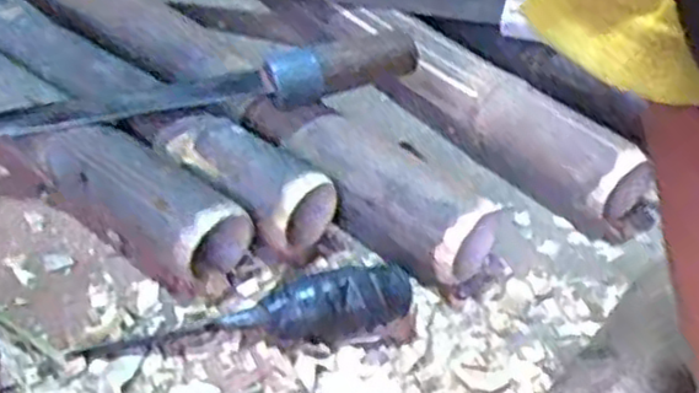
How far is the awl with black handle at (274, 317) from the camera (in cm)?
50.0
